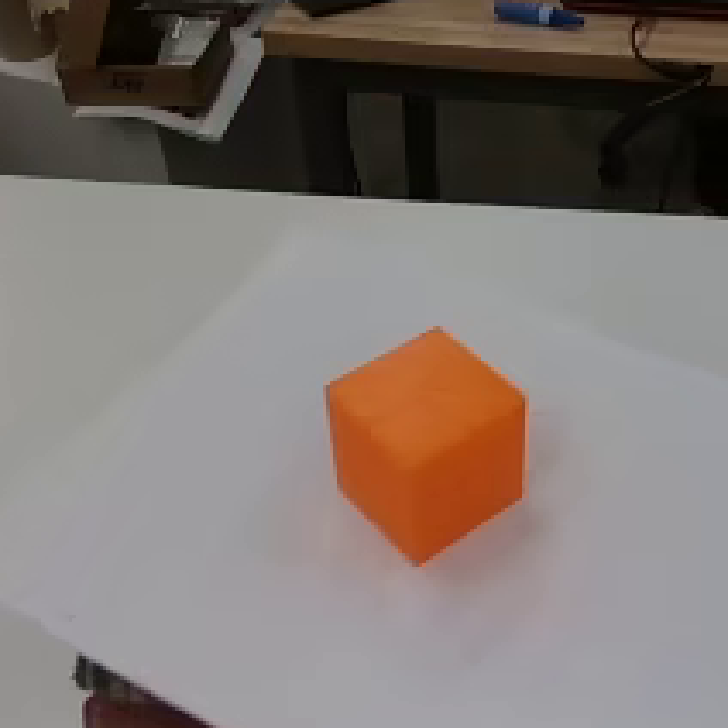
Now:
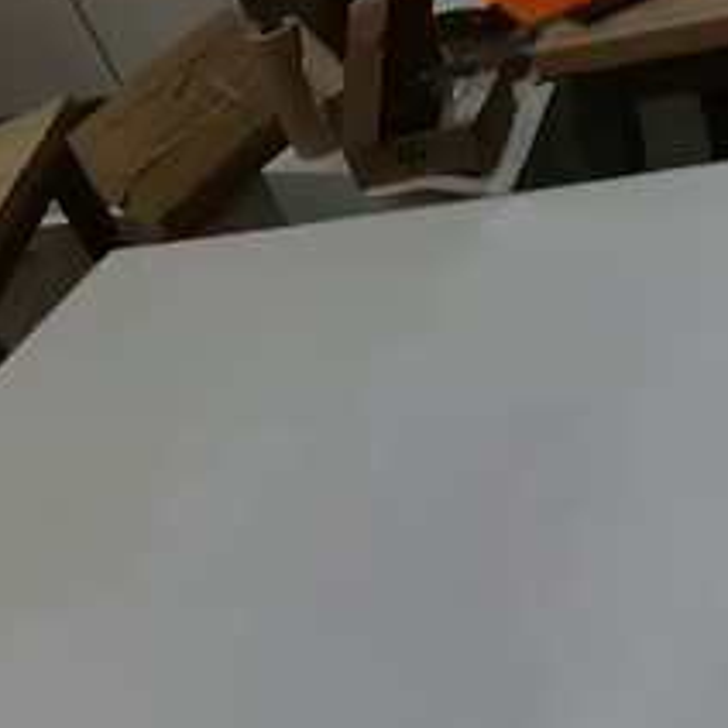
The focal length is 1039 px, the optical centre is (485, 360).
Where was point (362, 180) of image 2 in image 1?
[71, 97]
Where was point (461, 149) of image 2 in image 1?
[178, 88]
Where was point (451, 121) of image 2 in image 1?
[169, 60]
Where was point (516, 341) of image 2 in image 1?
[256, 321]
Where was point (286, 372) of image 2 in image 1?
[61, 318]
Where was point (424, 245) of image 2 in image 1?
[179, 225]
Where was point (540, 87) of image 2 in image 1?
[256, 40]
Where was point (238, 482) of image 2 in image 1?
[25, 404]
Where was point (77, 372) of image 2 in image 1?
out of view
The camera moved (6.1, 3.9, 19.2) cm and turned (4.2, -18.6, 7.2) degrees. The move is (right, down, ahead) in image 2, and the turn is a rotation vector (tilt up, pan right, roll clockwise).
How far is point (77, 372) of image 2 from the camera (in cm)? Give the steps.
Match in image 1: out of view, so can't triangulate
Depth by eye ≈ 60.9 cm
